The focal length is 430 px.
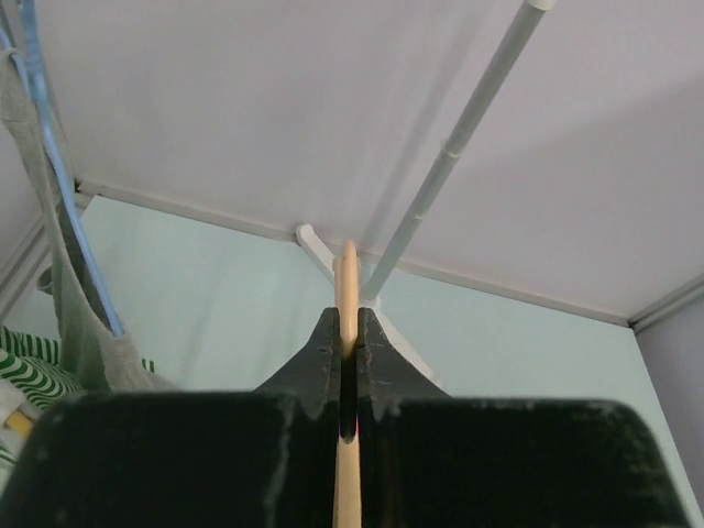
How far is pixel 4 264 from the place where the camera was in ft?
2.075

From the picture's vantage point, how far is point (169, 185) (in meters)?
0.740

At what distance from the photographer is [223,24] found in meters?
0.521

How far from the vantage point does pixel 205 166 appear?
70.2 centimetres

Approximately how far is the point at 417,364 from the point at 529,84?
44.1 cm

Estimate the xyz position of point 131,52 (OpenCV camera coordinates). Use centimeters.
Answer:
(-29.3, -28.1, 55.6)

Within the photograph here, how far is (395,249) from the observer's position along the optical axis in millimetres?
609

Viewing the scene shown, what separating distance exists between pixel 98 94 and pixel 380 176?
0.428 metres

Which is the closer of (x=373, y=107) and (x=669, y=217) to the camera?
(x=373, y=107)

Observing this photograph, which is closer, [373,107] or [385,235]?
[373,107]

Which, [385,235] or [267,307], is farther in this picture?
[385,235]

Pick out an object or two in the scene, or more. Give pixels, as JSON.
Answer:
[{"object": "tan wooden hanger", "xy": [348, 270]}]

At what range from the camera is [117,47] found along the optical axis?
1.817 feet

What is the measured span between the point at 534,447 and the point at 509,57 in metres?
0.416

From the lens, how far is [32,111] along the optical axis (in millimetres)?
288

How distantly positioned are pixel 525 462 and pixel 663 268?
0.990m

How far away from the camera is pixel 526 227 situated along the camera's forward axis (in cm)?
76.1

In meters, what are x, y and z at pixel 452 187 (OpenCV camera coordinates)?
(0.158, -0.130, 0.700)
